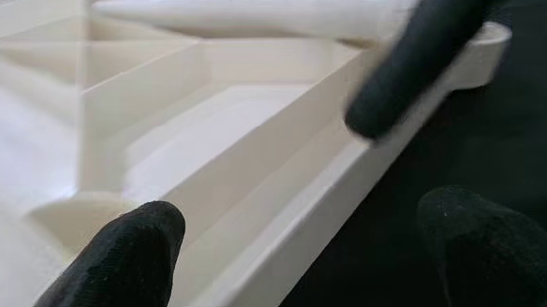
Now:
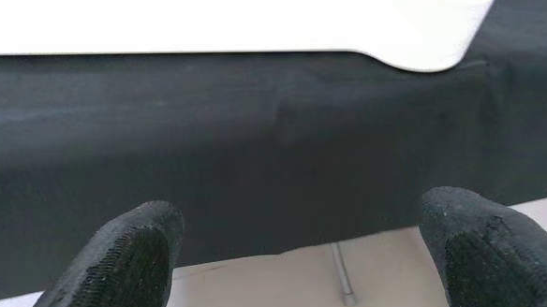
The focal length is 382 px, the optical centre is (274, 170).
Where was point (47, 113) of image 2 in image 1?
hidden
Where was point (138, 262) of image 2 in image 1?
on the gripper
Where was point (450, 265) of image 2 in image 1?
on the gripper
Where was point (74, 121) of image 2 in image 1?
hidden
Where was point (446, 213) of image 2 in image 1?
on the gripper
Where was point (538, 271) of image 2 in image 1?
on the gripper
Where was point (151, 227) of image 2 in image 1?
on the gripper
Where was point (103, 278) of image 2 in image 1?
on the gripper
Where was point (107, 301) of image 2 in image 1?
on the gripper
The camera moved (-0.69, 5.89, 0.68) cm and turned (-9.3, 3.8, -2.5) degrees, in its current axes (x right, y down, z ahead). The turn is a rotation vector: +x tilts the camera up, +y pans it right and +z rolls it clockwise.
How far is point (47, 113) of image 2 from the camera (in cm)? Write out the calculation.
In image 1: hidden, so can't triangulate
Depth by eye: about 19.4 cm
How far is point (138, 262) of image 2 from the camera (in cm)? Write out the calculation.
In image 1: it moves with the camera, so can't triangulate
Depth by eye: about 7.4 cm
